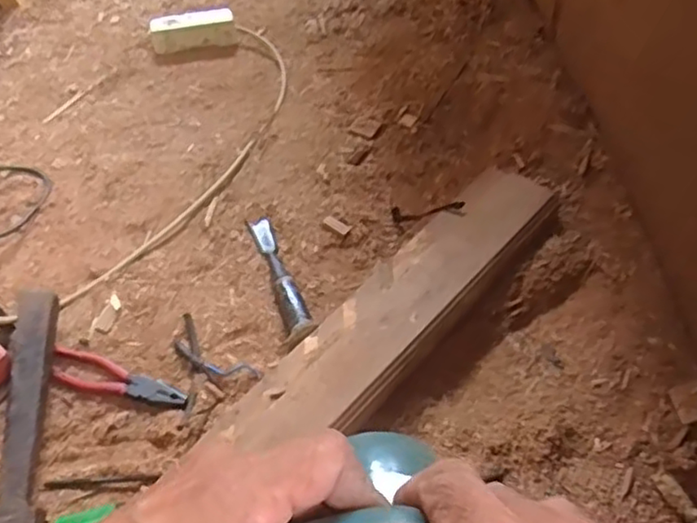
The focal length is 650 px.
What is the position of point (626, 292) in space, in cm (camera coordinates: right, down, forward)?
(34.6, 3.9, 81.3)

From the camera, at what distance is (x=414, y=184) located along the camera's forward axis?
1.015m

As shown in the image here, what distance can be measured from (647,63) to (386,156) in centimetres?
40.0

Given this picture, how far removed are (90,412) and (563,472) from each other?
558mm

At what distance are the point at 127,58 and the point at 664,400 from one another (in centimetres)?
110.4

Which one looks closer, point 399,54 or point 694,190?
point 694,190

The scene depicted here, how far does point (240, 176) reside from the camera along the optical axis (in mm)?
1039

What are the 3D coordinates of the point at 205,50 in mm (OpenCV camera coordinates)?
(-281, -414, 1288)

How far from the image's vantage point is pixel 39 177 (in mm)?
1054

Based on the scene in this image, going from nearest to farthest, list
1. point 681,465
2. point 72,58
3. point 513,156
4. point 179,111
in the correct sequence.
point 681,465
point 513,156
point 179,111
point 72,58

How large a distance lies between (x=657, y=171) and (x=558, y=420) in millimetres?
323

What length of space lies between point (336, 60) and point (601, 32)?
0.518 m

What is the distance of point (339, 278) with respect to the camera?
0.914m

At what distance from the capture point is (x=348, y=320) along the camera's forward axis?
80.5 cm

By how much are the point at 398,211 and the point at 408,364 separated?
0.273 m

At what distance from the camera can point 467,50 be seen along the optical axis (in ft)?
3.870

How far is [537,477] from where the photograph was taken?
72.0 centimetres

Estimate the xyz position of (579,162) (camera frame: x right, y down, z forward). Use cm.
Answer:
(33.1, -14.2, 93.7)

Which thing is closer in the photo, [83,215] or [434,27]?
[83,215]

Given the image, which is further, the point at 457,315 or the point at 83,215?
the point at 83,215

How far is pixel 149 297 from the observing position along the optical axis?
892 mm

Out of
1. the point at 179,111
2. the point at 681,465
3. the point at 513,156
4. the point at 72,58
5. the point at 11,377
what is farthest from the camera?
the point at 72,58

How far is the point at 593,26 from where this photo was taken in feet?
3.079
